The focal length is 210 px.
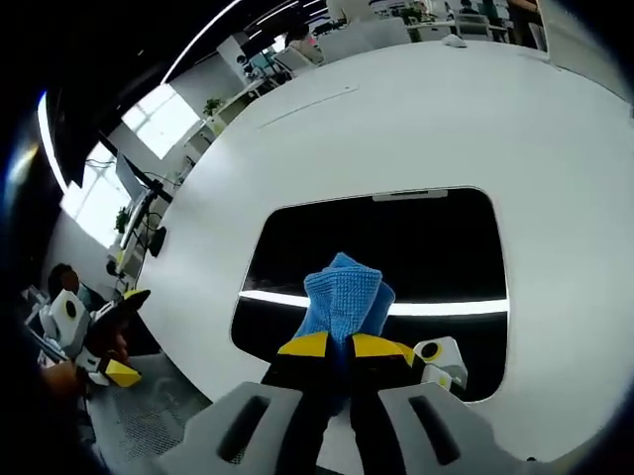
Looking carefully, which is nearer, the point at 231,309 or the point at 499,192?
the point at 499,192

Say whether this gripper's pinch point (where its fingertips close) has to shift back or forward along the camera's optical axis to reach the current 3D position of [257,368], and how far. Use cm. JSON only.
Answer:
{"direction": "forward", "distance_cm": 2.4}

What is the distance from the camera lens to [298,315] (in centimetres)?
15.8

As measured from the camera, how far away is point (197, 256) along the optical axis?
0.295 metres

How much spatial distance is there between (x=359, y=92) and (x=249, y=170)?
28.7cm

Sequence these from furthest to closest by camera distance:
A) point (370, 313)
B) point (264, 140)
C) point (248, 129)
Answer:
point (248, 129) > point (264, 140) > point (370, 313)

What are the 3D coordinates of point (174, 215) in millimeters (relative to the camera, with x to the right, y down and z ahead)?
(-471, -75, 507)

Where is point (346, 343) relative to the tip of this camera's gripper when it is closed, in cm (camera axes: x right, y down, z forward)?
(-0.2, -0.3, -3.2)

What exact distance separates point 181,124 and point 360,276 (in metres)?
5.635

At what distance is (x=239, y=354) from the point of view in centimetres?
16.7

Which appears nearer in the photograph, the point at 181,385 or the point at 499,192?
the point at 499,192

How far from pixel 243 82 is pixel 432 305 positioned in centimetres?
591.6

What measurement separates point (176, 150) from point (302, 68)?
12.875ft

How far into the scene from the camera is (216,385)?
157 millimetres

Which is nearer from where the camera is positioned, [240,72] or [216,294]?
[216,294]

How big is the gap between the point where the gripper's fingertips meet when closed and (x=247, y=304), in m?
0.110

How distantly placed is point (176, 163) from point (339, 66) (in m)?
4.810

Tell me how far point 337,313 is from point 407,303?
0.052 meters

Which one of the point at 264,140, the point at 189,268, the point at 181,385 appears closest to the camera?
the point at 181,385

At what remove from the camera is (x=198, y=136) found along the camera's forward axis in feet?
11.711

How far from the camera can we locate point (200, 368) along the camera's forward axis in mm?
177

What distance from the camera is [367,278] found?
10.8 cm

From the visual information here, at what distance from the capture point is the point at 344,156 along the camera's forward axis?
248 millimetres

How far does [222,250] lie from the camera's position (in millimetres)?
266

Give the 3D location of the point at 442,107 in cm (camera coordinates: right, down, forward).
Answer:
(16.5, -19.3, 22.4)

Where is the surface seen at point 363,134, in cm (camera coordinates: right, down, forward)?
(4.8, -14.7, 26.0)

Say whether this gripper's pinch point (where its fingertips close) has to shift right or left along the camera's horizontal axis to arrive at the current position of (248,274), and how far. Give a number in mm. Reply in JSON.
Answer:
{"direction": "left", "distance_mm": 97}
